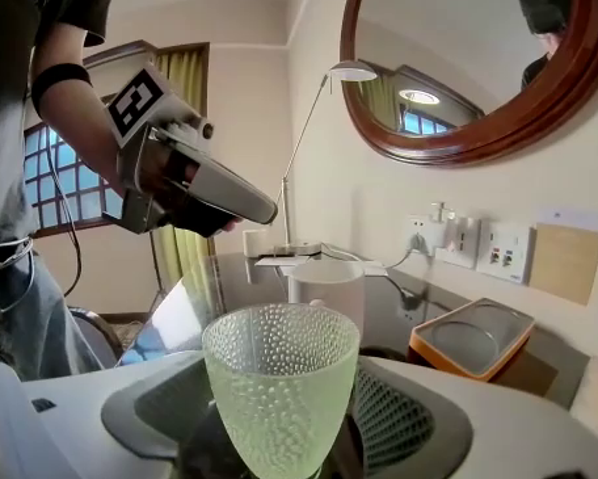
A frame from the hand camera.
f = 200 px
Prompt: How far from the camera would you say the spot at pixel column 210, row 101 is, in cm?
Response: Roughly 117.2 cm.

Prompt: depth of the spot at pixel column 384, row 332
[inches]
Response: Roughly 9.2 in from the viewpoint.

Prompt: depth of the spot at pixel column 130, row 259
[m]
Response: Depth: 1.342 m.

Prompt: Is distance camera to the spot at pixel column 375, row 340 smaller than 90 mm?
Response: no

